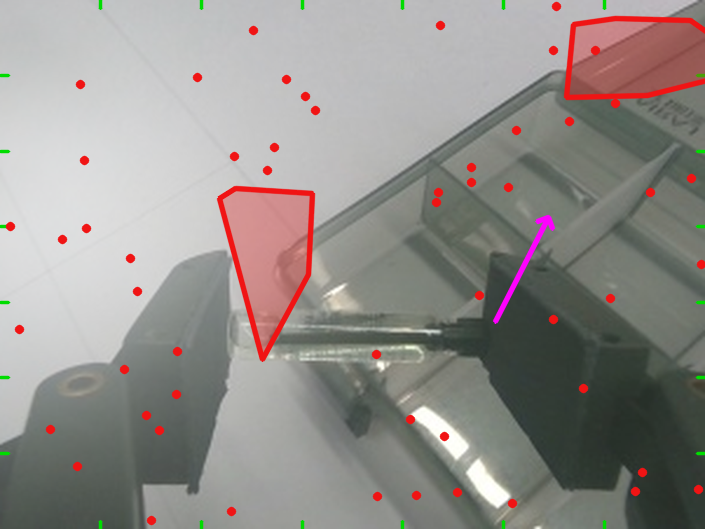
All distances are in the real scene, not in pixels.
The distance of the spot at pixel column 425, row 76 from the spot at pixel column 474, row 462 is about 181 mm.
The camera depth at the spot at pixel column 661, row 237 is 201 mm.
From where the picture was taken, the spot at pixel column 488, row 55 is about 261 mm away.
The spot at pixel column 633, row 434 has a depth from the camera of 67 mm.
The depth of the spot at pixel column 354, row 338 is 86 mm.
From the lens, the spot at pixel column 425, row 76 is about 256 mm away.
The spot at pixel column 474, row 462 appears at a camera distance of 163 mm.
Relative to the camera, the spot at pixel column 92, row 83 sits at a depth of 263 mm.
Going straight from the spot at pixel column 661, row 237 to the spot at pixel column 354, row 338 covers 165 mm.
